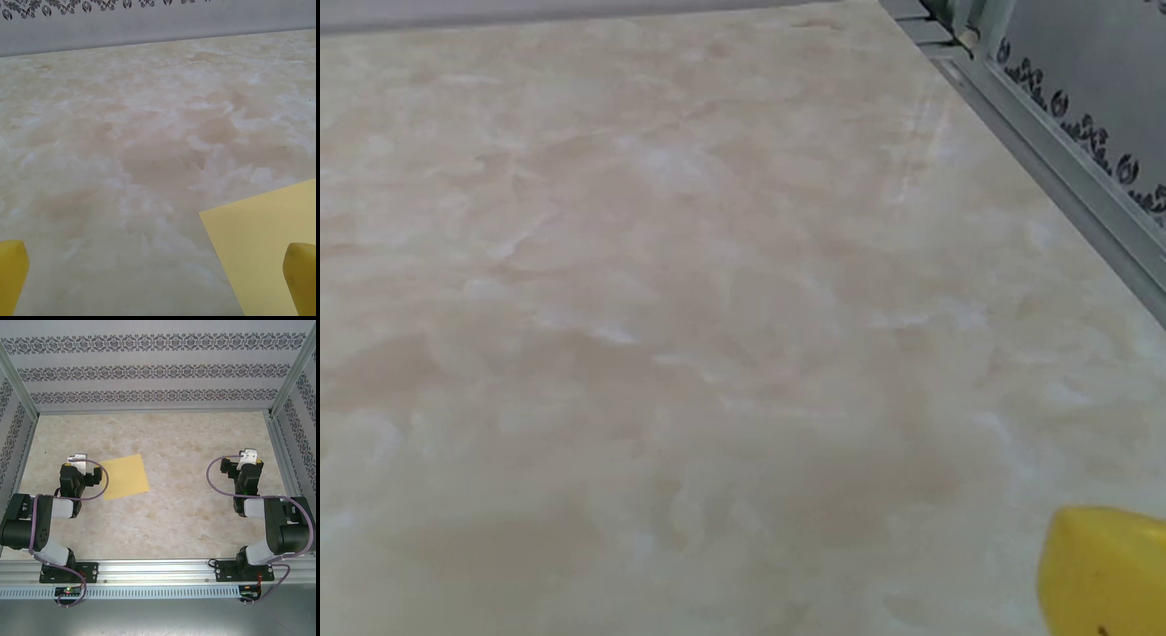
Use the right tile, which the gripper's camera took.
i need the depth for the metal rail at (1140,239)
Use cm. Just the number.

36.3

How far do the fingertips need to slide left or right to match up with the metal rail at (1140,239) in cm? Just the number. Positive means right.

+22.4

